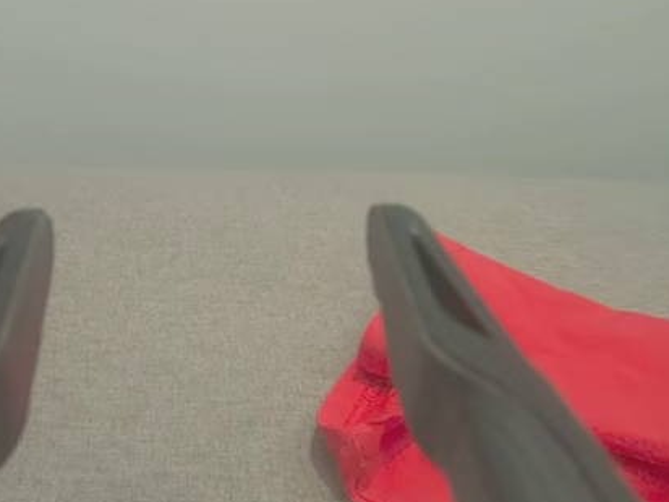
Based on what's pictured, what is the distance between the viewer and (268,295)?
0.412 metres

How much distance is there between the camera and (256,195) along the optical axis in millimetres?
518

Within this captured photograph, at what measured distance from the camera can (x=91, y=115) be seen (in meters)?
0.836

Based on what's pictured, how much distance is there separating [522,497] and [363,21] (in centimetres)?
79.5

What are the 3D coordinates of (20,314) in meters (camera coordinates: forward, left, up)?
(0.083, 0.034, -0.007)

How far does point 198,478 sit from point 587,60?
2.365ft

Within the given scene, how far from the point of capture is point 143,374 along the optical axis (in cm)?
34.8

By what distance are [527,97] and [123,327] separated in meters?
0.642

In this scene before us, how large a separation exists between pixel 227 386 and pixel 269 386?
0.018 m

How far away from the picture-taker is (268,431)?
332mm

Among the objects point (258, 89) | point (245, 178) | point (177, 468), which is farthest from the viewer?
point (258, 89)

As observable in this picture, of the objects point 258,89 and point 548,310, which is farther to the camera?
point 258,89

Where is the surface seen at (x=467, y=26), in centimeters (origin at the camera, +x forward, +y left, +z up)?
(84.2, -13.8, 23.5)

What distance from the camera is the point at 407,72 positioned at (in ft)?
2.824

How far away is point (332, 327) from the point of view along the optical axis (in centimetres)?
39.4

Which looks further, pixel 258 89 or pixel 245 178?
pixel 258 89

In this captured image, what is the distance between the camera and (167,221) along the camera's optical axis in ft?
1.549

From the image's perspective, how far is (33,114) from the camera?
2.706 ft

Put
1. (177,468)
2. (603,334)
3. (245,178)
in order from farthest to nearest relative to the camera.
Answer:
(245,178) → (603,334) → (177,468)

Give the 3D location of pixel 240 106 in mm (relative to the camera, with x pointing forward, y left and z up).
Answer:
(854, 102, 157)

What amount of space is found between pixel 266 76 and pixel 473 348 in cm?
78.6

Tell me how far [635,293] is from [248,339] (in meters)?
0.214
